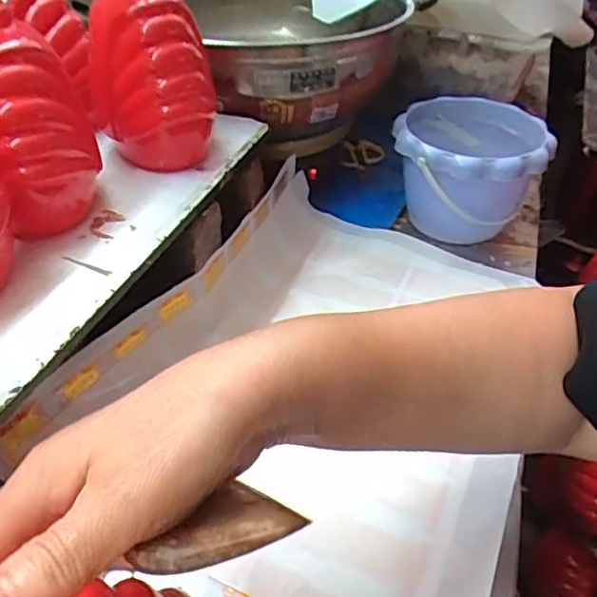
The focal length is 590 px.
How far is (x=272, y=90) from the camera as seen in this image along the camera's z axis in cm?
54.8

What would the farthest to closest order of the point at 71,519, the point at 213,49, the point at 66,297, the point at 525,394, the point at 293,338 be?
the point at 213,49 → the point at 66,297 → the point at 525,394 → the point at 293,338 → the point at 71,519

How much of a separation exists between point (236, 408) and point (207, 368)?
0.067 feet

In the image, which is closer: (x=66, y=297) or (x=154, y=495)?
(x=154, y=495)

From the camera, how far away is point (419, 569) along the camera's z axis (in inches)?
14.59

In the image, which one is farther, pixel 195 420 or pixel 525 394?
pixel 525 394

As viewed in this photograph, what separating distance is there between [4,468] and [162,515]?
0.754 feet

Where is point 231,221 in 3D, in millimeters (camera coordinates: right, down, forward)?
(-58, -66, 510)

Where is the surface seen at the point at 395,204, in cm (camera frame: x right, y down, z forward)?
(11.7, -11.3, 71.3)

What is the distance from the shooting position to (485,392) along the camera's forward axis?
0.957 feet

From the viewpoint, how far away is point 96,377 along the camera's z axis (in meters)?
0.433

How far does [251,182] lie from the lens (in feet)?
1.754

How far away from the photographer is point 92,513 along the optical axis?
0.193m

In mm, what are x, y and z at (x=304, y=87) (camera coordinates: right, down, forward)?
(6, -198, 556)

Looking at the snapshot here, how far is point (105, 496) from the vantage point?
19.5 cm

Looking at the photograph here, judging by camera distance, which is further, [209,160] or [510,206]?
[510,206]

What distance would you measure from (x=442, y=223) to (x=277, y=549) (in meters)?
0.443

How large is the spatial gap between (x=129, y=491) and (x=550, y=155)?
1.790ft

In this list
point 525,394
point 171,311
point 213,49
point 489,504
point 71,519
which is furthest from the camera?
point 213,49

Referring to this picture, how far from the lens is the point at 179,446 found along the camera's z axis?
0.202m

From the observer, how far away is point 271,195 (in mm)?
586

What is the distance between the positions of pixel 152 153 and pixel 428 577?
366 millimetres

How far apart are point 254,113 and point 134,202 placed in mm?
181
